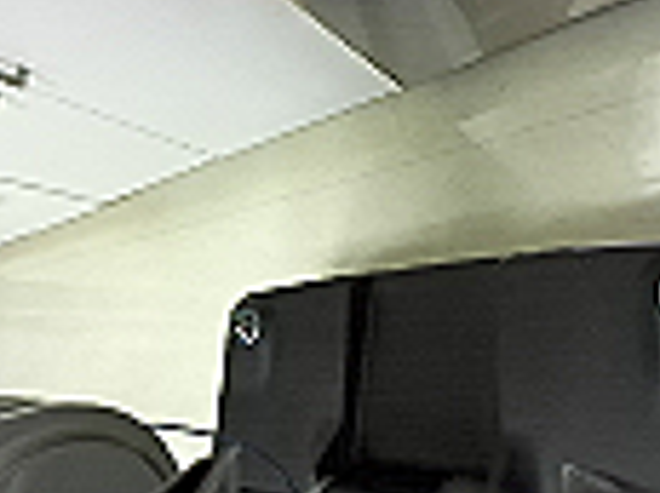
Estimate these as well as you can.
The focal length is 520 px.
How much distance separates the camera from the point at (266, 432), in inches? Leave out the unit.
27.3
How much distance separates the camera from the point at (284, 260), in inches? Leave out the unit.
43.6
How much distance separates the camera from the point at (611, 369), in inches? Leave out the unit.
18.5
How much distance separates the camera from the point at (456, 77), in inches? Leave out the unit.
36.4
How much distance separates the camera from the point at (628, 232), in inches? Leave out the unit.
29.1
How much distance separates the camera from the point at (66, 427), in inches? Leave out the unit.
9.4
